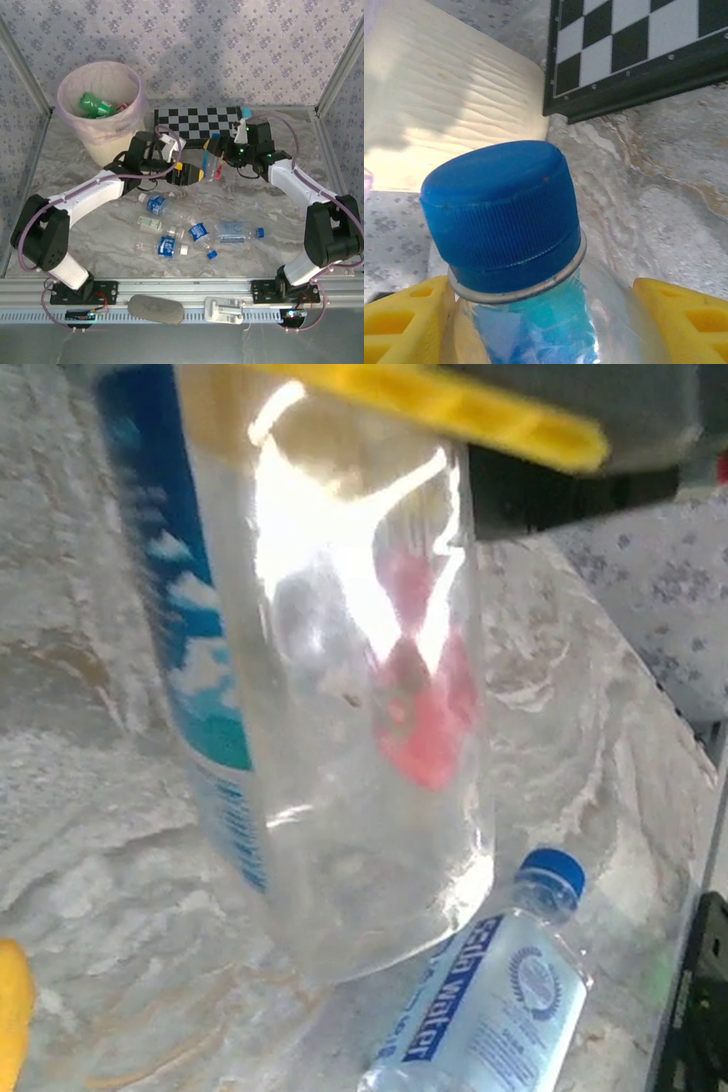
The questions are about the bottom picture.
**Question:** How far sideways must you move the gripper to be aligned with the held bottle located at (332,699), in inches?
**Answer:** Left by 0.4 inches

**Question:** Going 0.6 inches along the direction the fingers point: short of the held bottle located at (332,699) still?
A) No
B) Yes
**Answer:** B) Yes

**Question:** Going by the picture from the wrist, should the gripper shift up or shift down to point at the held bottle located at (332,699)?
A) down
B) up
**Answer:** B) up

